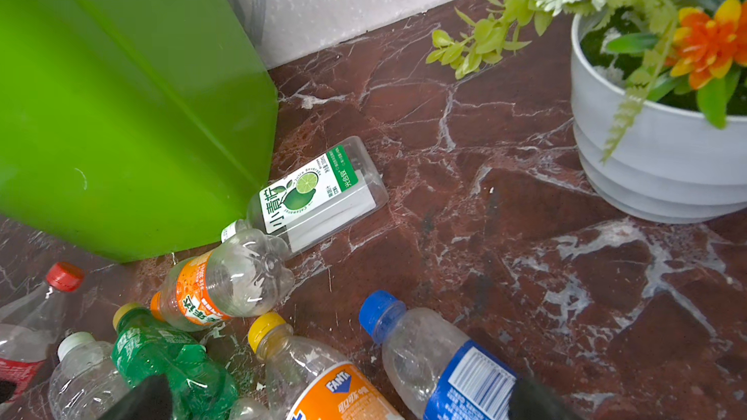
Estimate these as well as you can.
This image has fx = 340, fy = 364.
Input: how should the end effector move to reach the lime-green bin at (67, 87), relative to itself
No need to be exact.
Output: left 0.17 meters, then up 0.05 meters, then forward 0.16 meters
Input: What left/right and up/down correction puts the white flower pot at (682, 172) dead ahead of the jaws? No need to be exact.
Output: right 0.18 meters, then up 0.02 meters
Input: What forward advance puts the fingertips level with the red-labelled bottle at (9, 348)? No need to be exact.
Output: ~0.18 meters
Input: With respect to the gripper, is the green-and-white label at (298, 193) located on the left or on the right?
Output: left
Input: Measure the sideways offset of the red-labelled bottle at (9, 348) from the jaws. No need to be exact.
Output: left 0.31 meters
Input: Determine the axial distance between the fingertips and the green-and-white label at (298, 193). No need to be exact.
Output: ~0.22 meters
Input: How far forward must the end effector still travel before its fingertips come level with the white flower pot at (682, 172)? No need to be exact.
Output: ~0.09 meters
